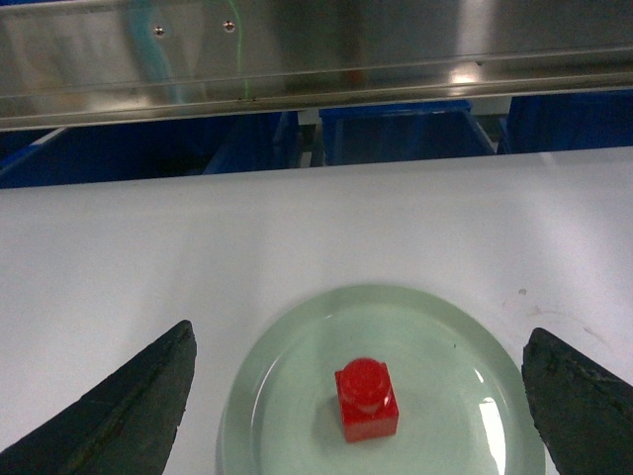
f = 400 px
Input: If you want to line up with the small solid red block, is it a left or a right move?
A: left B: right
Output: B
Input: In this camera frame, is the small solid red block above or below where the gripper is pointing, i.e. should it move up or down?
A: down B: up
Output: A
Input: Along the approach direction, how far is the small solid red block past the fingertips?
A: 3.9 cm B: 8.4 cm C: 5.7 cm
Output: C
